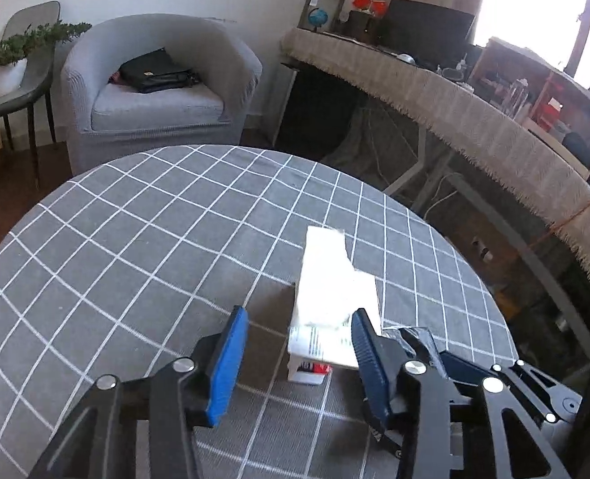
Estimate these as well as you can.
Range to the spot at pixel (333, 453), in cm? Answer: Roughly 11.4 cm
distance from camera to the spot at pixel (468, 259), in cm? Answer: Roughly 97.2 cm
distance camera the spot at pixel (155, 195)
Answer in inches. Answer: Roughly 8.5 in
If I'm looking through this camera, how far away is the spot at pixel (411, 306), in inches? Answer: Roughly 8.2 in
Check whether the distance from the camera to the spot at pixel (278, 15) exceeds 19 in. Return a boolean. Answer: True
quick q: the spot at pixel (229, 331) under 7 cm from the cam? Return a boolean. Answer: False
